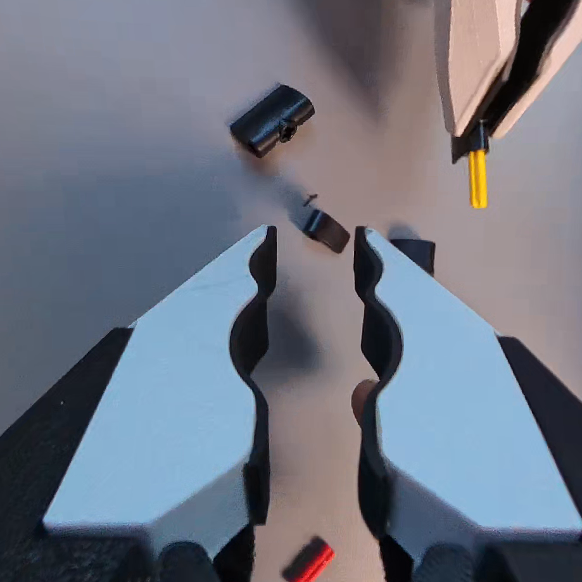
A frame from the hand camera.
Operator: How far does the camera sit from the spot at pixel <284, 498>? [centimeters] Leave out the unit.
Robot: 15.8
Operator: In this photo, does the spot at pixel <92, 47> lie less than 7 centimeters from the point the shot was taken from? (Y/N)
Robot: N
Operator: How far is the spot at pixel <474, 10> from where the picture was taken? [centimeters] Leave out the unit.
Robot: 11.7
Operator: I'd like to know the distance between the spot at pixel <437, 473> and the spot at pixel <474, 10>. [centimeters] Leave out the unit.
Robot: 10.7
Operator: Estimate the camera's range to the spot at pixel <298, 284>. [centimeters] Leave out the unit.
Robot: 16.4
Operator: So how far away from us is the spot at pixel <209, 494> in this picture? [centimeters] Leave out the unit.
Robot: 6.8
